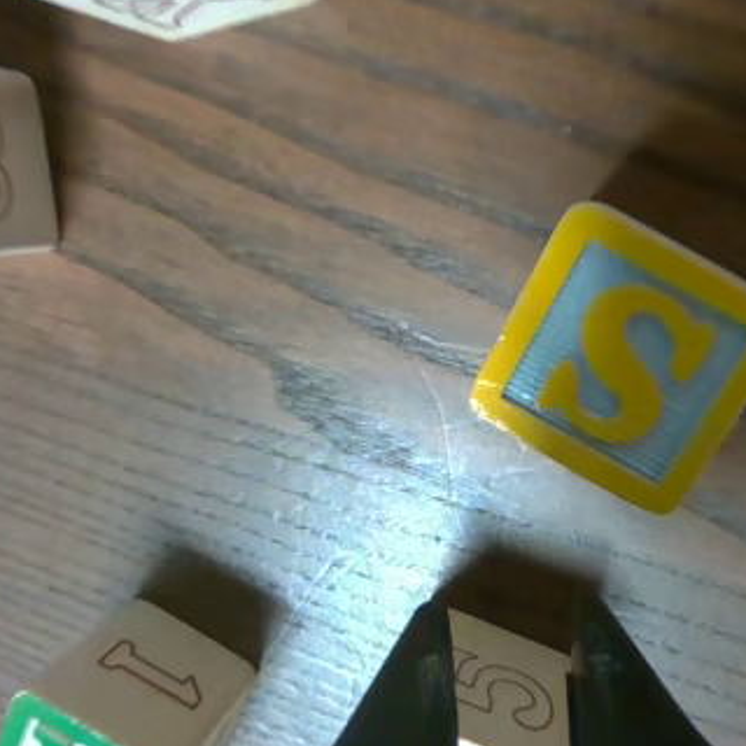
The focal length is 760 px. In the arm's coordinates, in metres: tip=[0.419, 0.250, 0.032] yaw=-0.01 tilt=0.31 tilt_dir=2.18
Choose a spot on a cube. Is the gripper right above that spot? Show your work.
Cube: pixel (644, 339)
Where the gripper would land: (530, 548)
Offset right in the picture: about 0.018 m
Offset up in the picture: about 0.040 m
Picture right, in the arm's axes = (cos(yaw), sin(yaw)) = (cos(-0.01), sin(-0.01)) = (1.000, -0.010)
Picture up, in the arm's axes = (-sin(yaw), cos(yaw)) = (0.010, 1.000)
Move = offset right * picture right + offset up * picture up = 0.018 * (1.000, -0.010) + 0.040 * (0.010, 1.000) = (0.018, 0.040) m
New position = tip + move = (0.419, 0.250) + (0.018, 0.040) = (0.437, 0.290) m
Length of the move = sqrt(0.018^2 + 0.040^2) = 0.044 m
Lined up (within 0.02 m)? 0.044 >= 0.02, so no
